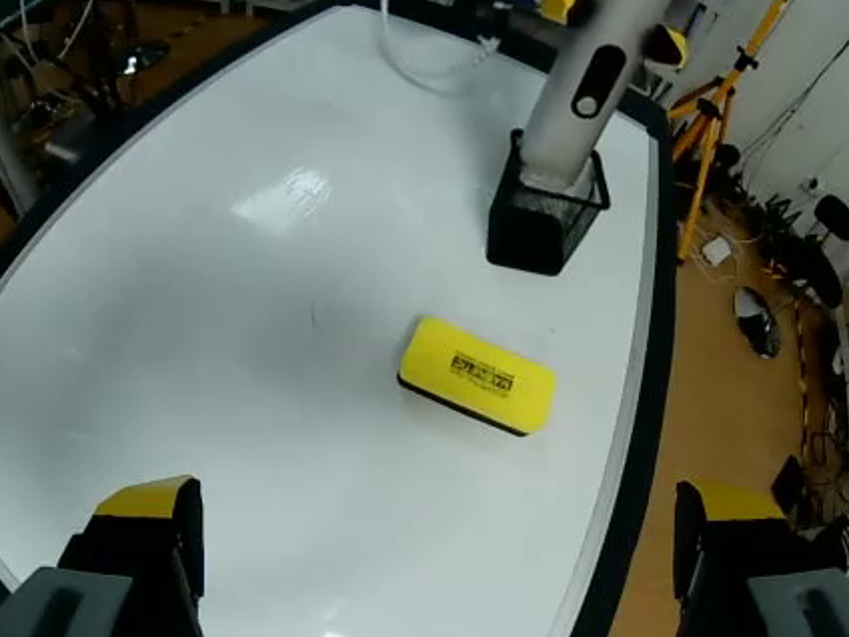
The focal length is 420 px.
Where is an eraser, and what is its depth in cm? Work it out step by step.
Location: (479, 377)
Endpoints: (407, 345), (551, 410)
Size in the image = sqrt((551 - 407)^2 + (410 - 345)^2) = 158 px
Physical size ≈ 11.3 cm
Depth = focal length * physical size / size in the image = 420 * 11.3 / 158 = 30.0 cm
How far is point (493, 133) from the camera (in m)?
0.474
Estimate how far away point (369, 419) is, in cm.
28.3
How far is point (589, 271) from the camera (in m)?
0.396
